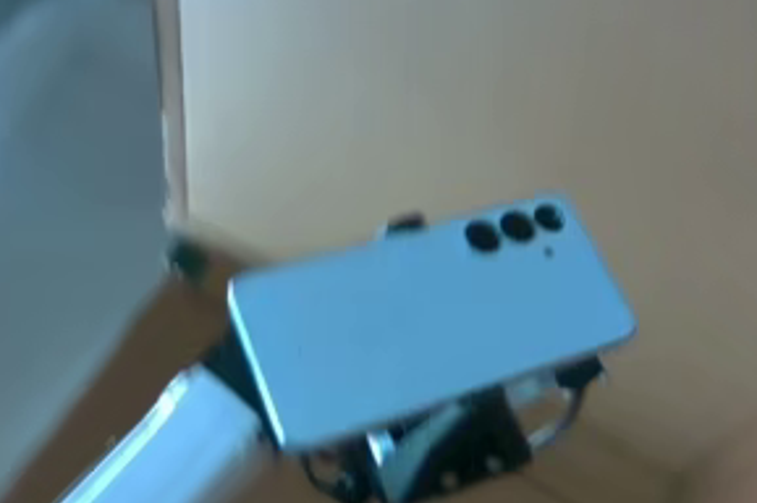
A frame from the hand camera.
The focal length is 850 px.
Determine the physical width of the phone. Tell me briefly.
Answer: Approximately 68 millimeters.
